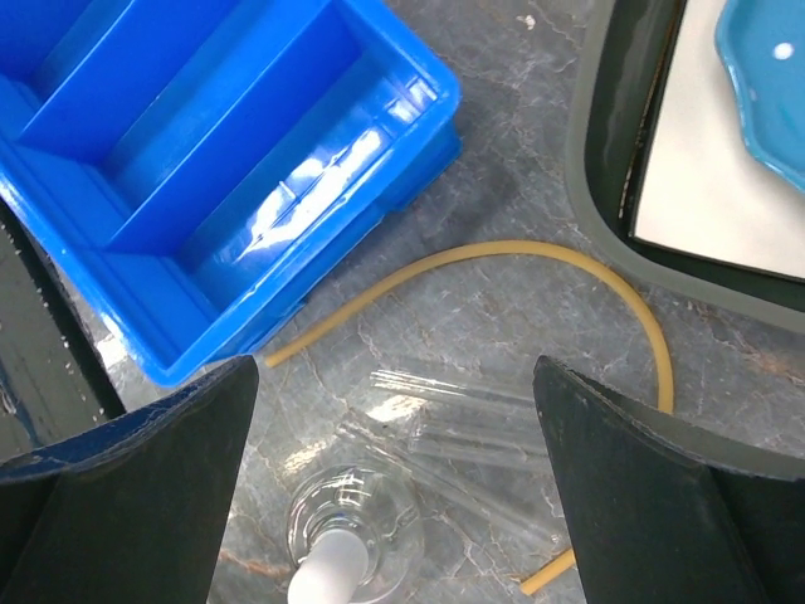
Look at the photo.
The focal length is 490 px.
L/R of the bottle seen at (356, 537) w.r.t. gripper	Left.
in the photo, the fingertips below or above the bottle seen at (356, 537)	Above.
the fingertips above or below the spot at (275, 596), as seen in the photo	Above.
